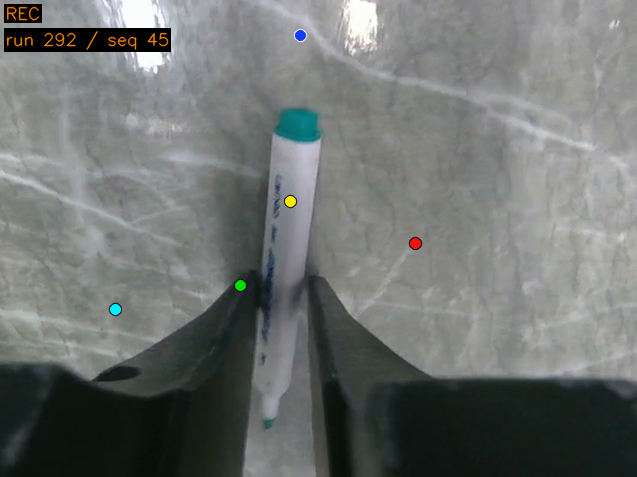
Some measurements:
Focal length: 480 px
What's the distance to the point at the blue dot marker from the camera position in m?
0.12 m or so.
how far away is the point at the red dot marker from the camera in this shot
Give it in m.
0.15 m or so.
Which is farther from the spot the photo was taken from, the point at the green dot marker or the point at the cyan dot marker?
The point at the cyan dot marker sits farther back.
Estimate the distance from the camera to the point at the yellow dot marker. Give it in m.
0.13 m from the camera.
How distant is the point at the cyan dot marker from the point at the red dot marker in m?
I'd say 0.10 m.
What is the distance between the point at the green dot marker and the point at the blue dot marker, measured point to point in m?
Just about 0.07 m.
